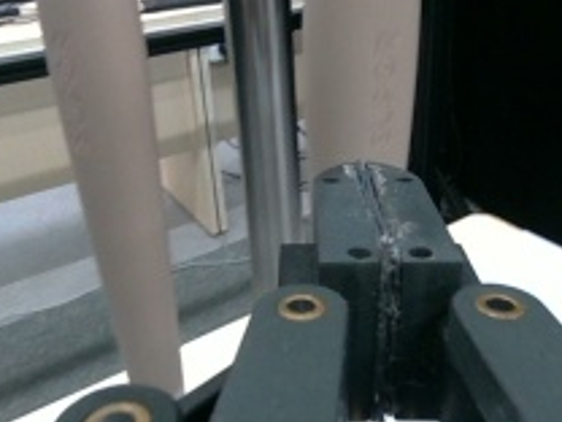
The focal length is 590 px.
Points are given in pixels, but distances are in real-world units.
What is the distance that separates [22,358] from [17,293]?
1.002 feet

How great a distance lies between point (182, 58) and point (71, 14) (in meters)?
1.647

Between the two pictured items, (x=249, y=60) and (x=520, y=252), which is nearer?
(x=249, y=60)

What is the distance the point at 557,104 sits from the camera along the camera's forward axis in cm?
131.7

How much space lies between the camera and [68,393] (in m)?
1.439

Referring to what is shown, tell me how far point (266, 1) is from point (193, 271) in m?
1.727

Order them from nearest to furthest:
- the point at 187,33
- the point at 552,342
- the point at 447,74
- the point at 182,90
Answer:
the point at 552,342
the point at 187,33
the point at 447,74
the point at 182,90

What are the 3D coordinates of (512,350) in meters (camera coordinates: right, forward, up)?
(0.025, 0.063, -0.015)

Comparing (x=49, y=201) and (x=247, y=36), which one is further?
(x=49, y=201)

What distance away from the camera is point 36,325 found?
5.460 ft

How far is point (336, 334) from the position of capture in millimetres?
67

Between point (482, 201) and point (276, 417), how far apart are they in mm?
1676

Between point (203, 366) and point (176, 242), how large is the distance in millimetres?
1444

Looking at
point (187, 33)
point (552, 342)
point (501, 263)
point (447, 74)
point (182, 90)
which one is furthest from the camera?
point (182, 90)

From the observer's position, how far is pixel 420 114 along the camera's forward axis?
1.558 m

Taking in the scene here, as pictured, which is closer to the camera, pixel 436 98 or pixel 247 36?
pixel 247 36

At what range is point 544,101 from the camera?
1346 millimetres

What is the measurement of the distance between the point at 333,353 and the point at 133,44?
78mm

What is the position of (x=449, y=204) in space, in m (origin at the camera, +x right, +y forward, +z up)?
(0.481, 1.644, 0.020)

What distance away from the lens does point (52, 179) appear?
1632mm

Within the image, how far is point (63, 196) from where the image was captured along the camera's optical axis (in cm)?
233.4

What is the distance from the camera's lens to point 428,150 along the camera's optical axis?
158.8cm

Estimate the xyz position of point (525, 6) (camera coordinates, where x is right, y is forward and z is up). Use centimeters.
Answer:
(56.8, 129.8, 47.3)
